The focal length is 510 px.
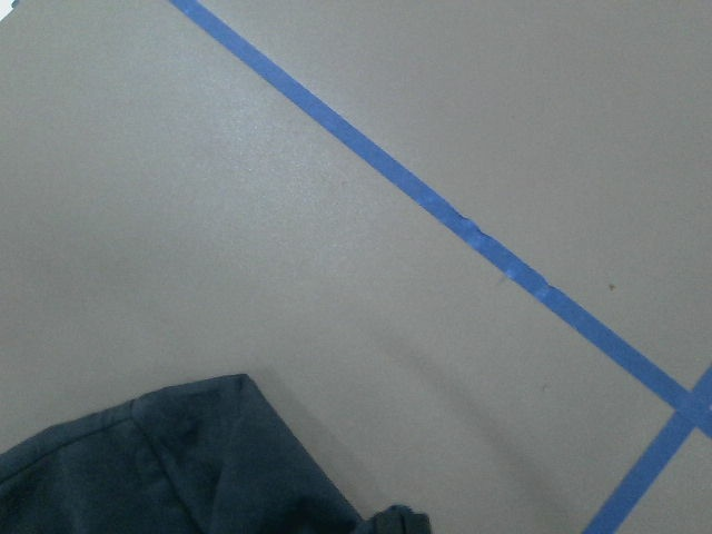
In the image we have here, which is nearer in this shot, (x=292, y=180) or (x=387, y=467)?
(x=387, y=467)

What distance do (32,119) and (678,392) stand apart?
13.78 inches

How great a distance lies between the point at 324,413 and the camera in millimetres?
236

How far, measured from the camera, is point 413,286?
0.24 metres

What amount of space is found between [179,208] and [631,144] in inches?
8.87

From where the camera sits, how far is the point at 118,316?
0.25 metres

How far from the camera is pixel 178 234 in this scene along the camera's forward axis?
0.26m

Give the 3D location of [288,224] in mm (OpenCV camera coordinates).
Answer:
(-34, -21, 256)

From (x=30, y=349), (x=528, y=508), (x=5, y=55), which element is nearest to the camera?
(x=528, y=508)

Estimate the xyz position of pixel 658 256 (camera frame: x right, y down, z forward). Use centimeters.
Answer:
(13.8, -0.4, 23.6)

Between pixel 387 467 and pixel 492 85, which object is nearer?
pixel 387 467

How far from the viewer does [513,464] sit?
224 mm

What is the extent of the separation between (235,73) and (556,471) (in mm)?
250

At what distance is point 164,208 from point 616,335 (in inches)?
8.91

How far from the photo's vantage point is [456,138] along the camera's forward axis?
0.26 m

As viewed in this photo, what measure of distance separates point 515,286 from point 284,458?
12.9cm

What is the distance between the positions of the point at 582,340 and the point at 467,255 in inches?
2.51

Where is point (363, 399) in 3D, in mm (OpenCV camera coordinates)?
(3, 62, 235)

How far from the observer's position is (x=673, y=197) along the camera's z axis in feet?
0.79

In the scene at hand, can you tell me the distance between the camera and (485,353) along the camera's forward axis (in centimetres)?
23.5

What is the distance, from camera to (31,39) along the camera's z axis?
0.29 meters

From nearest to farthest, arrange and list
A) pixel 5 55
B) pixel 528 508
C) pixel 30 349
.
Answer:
pixel 528 508, pixel 30 349, pixel 5 55

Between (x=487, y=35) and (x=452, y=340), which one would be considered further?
(x=487, y=35)
